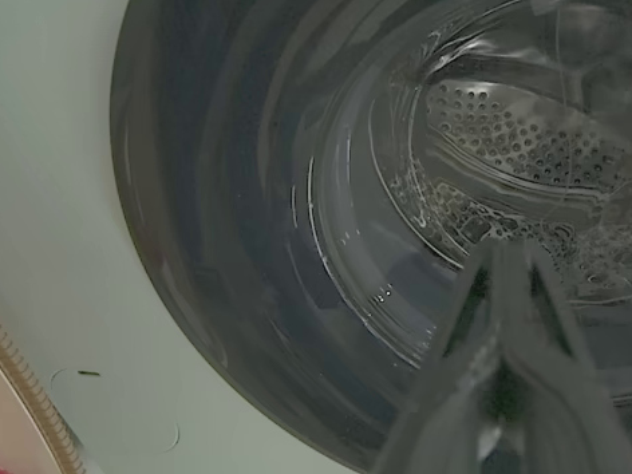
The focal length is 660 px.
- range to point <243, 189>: 16.6 in
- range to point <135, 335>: 24.2 in
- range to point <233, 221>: 17.0 in
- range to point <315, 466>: 24.7 in
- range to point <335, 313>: 18.2 in
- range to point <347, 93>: 15.4 in
